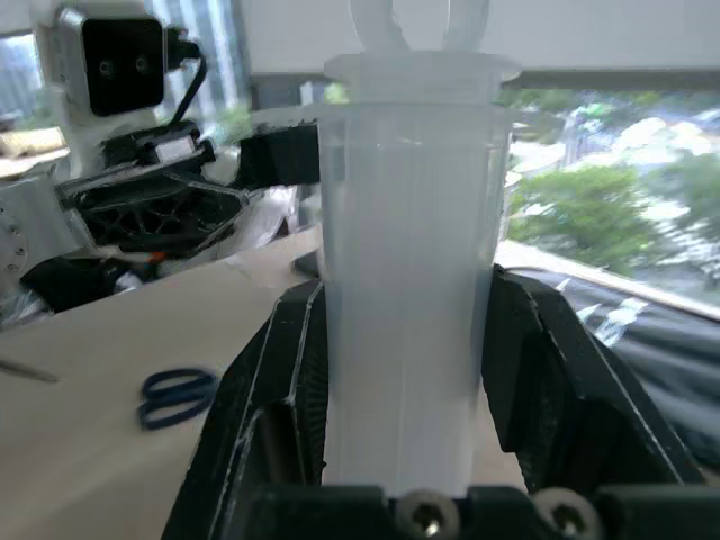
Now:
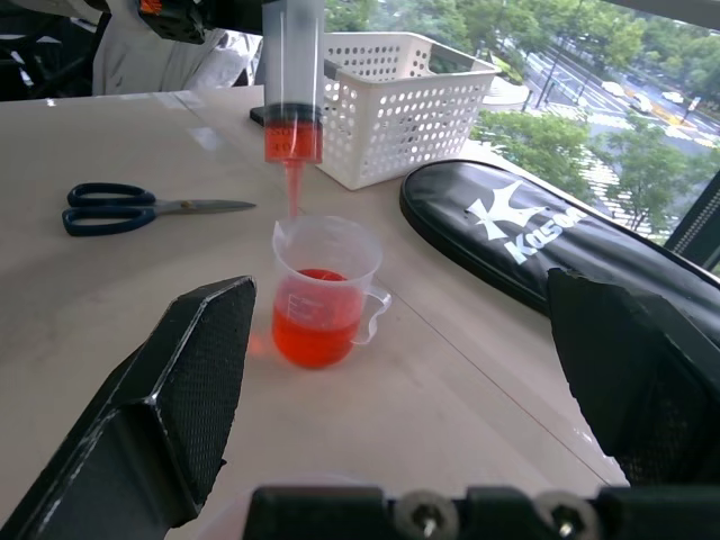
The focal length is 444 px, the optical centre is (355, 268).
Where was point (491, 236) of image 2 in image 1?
hidden
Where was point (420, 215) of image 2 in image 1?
hidden
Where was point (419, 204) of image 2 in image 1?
hidden
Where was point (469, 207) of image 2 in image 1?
hidden
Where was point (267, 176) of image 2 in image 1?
hidden
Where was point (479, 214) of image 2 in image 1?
hidden
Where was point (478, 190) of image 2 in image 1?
hidden
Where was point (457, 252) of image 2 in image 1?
hidden
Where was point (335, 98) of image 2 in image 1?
hidden
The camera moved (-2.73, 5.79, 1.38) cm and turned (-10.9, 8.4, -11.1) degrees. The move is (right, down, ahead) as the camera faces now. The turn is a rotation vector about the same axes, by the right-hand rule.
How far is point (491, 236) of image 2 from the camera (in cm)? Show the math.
Same point in image 1: hidden, so can't triangulate
Depth by eye: about 43.5 cm
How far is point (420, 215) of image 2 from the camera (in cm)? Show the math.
Same point in image 1: hidden, so can't triangulate
Depth by eye: about 45.5 cm
